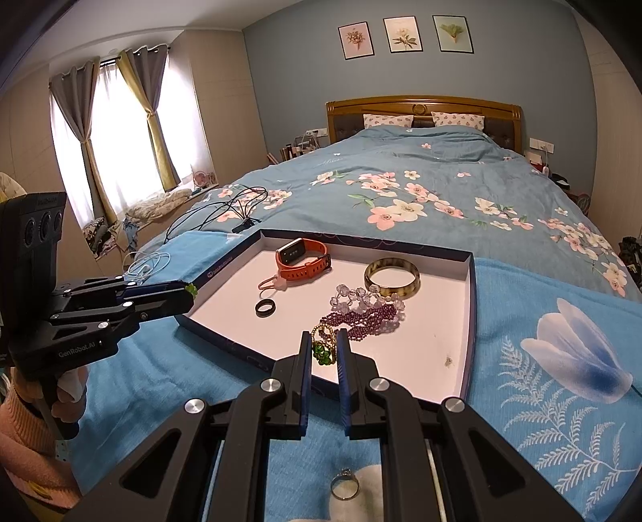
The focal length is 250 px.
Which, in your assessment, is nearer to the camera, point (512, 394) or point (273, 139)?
point (512, 394)

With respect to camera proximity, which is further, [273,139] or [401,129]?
[273,139]

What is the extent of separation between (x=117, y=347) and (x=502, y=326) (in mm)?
301

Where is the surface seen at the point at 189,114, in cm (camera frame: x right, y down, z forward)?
(-135.8, -167.5, 183.5)

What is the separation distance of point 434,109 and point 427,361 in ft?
7.02

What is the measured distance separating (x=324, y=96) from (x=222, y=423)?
2.66 metres

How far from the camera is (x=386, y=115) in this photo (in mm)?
1729

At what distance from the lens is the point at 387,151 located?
1.12 metres

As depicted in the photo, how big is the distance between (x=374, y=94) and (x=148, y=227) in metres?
2.32

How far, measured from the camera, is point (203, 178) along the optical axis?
222.5 cm

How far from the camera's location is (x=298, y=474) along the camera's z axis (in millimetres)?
123

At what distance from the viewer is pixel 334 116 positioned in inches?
78.76

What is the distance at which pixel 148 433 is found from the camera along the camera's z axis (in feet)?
0.47

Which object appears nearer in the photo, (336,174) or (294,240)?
(294,240)

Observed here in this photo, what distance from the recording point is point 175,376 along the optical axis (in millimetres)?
197

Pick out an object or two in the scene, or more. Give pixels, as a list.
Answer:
- orange watch (305,259)
- amber bangle (392,278)
- silver ring (344,489)
- black ring (266,308)

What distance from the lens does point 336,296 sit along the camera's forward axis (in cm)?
24.1

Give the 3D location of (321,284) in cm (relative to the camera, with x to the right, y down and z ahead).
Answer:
(-0.1, 0.7, 28.0)
